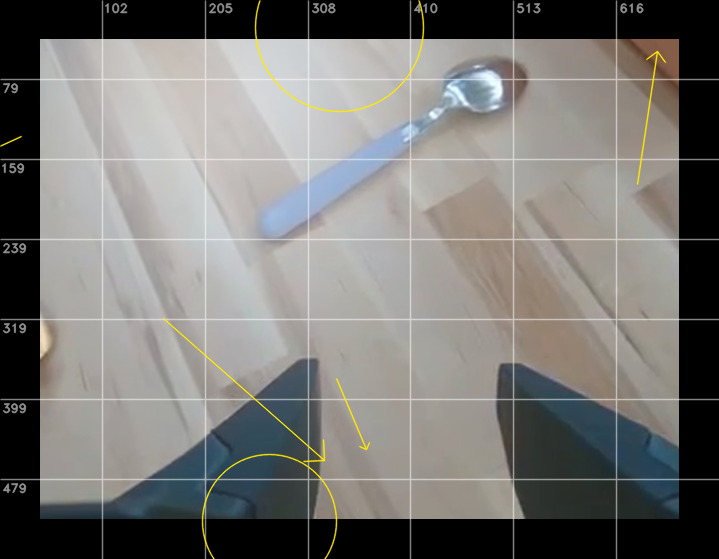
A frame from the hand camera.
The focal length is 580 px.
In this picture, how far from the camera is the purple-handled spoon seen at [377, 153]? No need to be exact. The camera is separated from the purple-handled spoon seen at [377, 153] by 0.29 meters.
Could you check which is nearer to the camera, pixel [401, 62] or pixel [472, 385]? Between pixel [401, 62] and pixel [472, 385], the one more in the foreground is pixel [472, 385].
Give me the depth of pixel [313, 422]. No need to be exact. Pixel [313, 422] sits 0.09 meters from the camera.
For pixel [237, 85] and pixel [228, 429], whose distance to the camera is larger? Of the two, pixel [237, 85] and pixel [228, 429], the farther is pixel [237, 85].
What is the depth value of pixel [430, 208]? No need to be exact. Pixel [430, 208] is at a depth of 0.28 meters.
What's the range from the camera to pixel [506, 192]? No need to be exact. In camera coordinates, pixel [506, 192] has a depth of 0.28 meters.
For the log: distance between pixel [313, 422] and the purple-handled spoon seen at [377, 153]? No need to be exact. Pixel [313, 422] and the purple-handled spoon seen at [377, 153] sit about 0.22 meters from each other.
